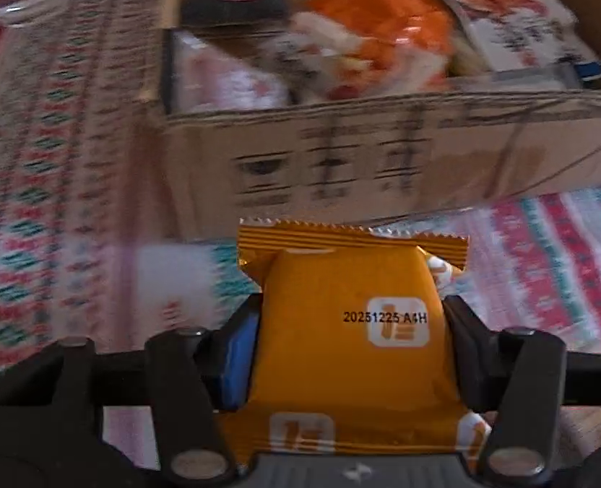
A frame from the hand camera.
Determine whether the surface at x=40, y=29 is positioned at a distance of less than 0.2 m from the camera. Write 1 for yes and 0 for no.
0
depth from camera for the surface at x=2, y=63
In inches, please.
It's roughly 11.1 in from the lens.
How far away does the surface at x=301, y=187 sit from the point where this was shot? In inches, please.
It's roughly 7.5 in from the lens.
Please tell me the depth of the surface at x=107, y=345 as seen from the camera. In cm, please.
The surface at x=107, y=345 sits about 18.8 cm away.
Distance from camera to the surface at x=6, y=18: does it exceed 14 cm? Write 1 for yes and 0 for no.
1
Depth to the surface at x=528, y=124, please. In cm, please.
I'd estimate 17.9 cm.
